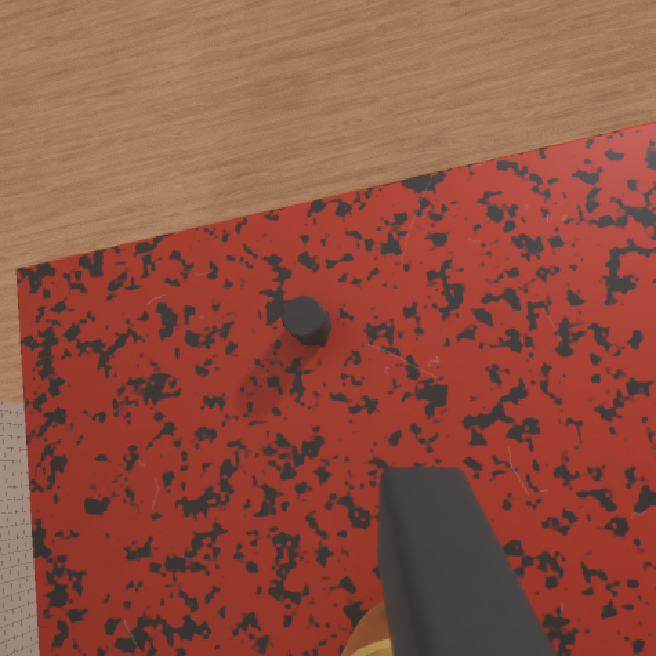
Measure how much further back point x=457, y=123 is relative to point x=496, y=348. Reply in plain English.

Depth-wise, point x=457, y=123 exceeds point x=496, y=348 by 98.0 centimetres.

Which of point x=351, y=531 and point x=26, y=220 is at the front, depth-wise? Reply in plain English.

Checking point x=351, y=531 against point x=26, y=220, the one with less depth is point x=351, y=531.

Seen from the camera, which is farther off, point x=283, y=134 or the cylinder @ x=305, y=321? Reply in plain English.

Checking point x=283, y=134 against the cylinder @ x=305, y=321, the farther from the camera turns out to be point x=283, y=134.

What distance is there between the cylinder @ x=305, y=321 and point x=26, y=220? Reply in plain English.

The real-world distance between the cylinder @ x=305, y=321 and point x=26, y=220 is approximately 130.9 centimetres.

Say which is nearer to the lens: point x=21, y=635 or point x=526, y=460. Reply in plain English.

Of point x=21, y=635 and point x=526, y=460, the one in front from the camera's view is point x=526, y=460.

